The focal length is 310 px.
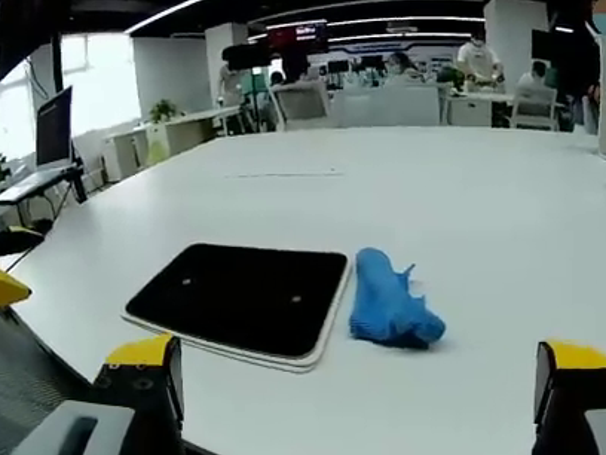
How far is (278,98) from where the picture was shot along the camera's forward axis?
2.177 m

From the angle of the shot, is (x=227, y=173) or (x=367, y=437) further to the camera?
(x=227, y=173)

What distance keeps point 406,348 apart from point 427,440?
0.082m

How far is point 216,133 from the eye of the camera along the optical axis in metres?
4.531

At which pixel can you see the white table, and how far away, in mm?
(519, 244), 312 mm

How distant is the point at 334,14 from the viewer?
16.310 feet

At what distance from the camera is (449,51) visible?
4.450 m

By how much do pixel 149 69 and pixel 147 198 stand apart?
575.0 centimetres

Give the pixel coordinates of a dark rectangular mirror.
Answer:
[244, 298]

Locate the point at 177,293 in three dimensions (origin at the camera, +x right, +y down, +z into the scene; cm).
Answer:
(-14.1, 7.5, 32.5)

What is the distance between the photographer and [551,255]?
27.6 cm

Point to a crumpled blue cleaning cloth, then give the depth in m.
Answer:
(391, 302), 0.230 m

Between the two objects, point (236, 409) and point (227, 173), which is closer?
point (236, 409)

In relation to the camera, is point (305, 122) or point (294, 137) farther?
point (305, 122)

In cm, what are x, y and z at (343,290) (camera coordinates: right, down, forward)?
(3.9, 6.2, 29.9)

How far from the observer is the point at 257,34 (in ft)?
19.314

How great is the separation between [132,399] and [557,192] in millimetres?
614

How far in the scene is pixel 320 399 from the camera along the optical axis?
0.642ft

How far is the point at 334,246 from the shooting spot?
380 mm

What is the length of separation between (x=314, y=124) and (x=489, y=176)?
1746 mm
